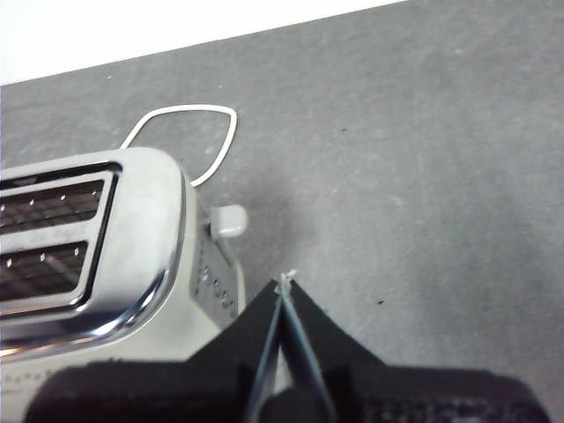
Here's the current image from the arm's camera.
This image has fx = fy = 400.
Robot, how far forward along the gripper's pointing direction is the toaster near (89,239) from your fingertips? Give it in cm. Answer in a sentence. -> The remaining forward travel before the fingers are even with the toaster near (89,239) is 11.5 cm.
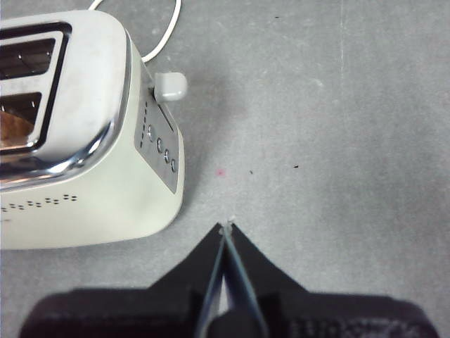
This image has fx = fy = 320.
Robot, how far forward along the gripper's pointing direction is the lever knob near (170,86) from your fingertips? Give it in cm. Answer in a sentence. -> The remaining forward travel before the fingers are even with the lever knob near (170,86) is 16.8 cm.
